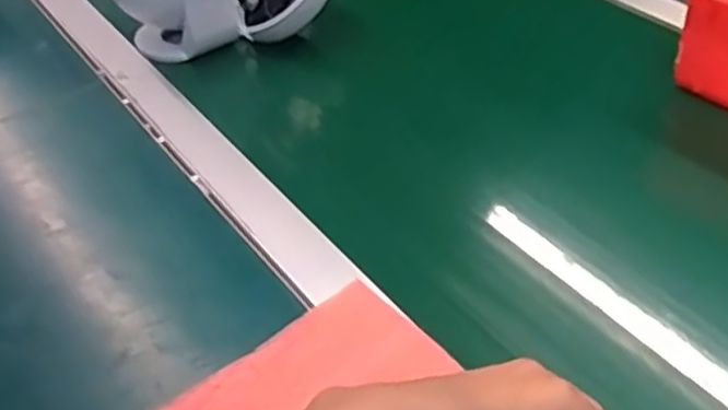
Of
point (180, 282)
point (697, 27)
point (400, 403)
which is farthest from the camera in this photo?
point (697, 27)

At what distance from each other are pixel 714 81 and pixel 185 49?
1.484 feet

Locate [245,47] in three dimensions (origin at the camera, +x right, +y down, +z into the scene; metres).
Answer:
(-0.109, -0.145, 0.737)

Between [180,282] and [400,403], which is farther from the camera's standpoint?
[180,282]

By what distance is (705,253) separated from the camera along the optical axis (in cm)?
67.3

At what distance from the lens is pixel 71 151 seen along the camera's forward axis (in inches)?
24.19

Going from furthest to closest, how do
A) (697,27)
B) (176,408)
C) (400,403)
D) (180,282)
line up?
(697,27)
(180,282)
(176,408)
(400,403)

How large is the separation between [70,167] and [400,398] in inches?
15.63

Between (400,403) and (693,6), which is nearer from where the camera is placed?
(400,403)

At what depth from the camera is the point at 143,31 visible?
741 millimetres

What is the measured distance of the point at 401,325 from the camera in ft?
1.396

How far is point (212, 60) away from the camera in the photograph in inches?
28.66

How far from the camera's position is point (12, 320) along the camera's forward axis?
0.472m

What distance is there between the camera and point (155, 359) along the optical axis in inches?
17.23

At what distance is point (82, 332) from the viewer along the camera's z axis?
0.459m

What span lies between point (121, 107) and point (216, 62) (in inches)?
4.55

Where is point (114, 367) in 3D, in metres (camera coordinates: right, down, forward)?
(-0.140, 0.094, 0.436)

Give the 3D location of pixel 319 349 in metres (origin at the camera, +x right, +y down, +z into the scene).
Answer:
(-0.023, 0.081, 0.419)

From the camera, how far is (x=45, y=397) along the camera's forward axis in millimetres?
422

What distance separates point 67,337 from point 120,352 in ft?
0.122

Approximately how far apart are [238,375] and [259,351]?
1.8cm

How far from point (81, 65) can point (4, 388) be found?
1.218 ft

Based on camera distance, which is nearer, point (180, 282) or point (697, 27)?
point (180, 282)
